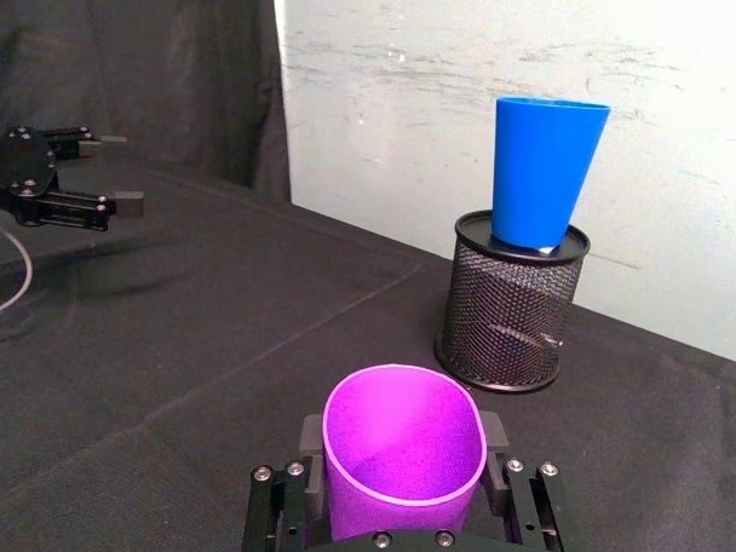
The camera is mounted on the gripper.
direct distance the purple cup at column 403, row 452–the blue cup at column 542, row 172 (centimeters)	17.2
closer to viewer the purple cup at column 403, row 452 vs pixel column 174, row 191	purple cup at column 403, row 452
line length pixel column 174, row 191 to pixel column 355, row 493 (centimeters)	62.7
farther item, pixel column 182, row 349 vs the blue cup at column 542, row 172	pixel column 182, row 349
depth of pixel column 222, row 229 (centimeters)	55.1
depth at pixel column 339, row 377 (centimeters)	31.9
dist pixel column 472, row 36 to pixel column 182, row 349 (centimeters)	60.7
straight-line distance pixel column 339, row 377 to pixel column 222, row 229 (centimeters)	30.1
